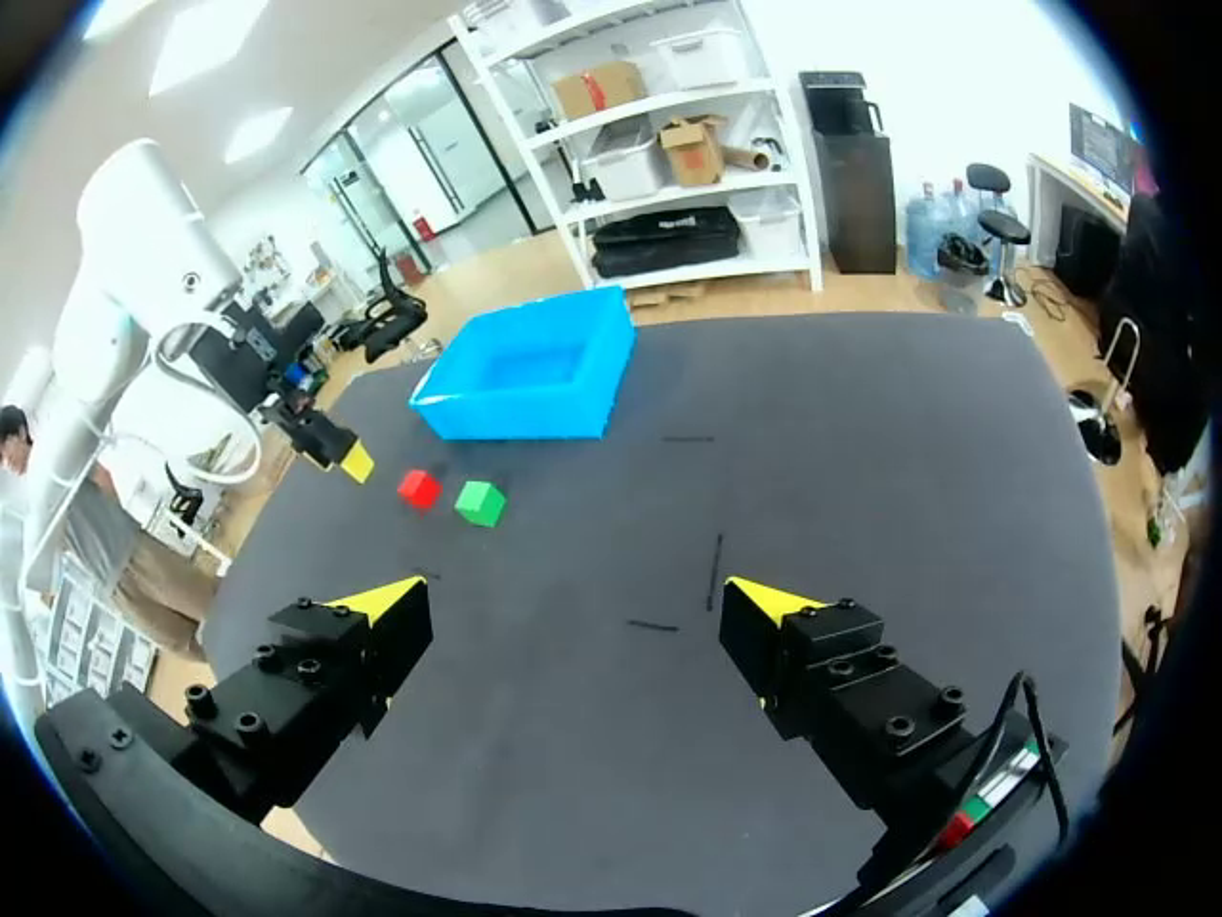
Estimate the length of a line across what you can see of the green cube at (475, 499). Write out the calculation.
Actual size ~ 4.5 cm
Edge pixels: (460, 492), (503, 514)
Size in pixels = sqrt((503 - 460)**2 + (514 - 492)**2) = 48 px
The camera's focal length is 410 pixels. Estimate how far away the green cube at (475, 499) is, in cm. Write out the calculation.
Depth = focal length * actual size / size in pixels = 410 * 4.5 / 48 = 38.4 cm
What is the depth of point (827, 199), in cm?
136.5
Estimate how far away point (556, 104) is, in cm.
129.3
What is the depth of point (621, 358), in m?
0.426
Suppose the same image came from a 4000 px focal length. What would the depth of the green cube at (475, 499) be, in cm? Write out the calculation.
Depth = focal length * actual size / size in pixels = 4000 * 4.5 / 48 = 375.0 cm
